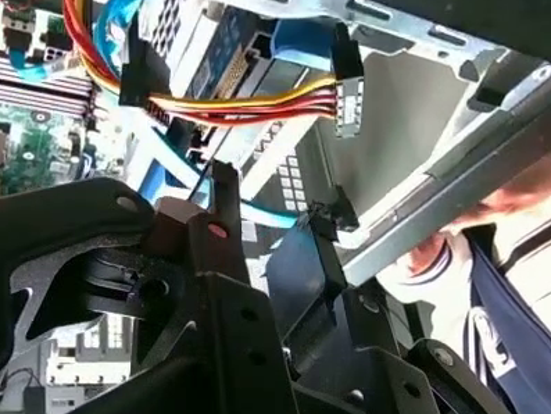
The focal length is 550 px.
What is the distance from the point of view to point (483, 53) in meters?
0.148

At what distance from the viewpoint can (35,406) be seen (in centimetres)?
39.1

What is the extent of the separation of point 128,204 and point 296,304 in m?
0.049

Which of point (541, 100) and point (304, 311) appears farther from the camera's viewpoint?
point (541, 100)

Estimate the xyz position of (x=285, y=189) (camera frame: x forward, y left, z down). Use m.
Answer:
(0.268, -0.004, -0.008)

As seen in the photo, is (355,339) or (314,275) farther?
(314,275)

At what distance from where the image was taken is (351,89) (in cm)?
14.2

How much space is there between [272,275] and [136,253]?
5.4 cm

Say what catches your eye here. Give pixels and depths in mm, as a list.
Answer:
- motherboard (21, 131): 352 mm

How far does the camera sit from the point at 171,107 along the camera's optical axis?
0.151m

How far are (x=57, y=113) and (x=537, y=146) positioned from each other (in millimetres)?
277

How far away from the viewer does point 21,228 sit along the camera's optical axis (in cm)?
8.5

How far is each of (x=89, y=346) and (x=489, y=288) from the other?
1.472ft

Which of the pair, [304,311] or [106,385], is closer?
[304,311]

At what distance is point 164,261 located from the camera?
107 mm

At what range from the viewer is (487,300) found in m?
0.648

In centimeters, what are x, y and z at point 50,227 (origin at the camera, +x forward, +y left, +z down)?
(8.9, 3.7, 0.3)

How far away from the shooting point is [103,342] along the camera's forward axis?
0.452 m
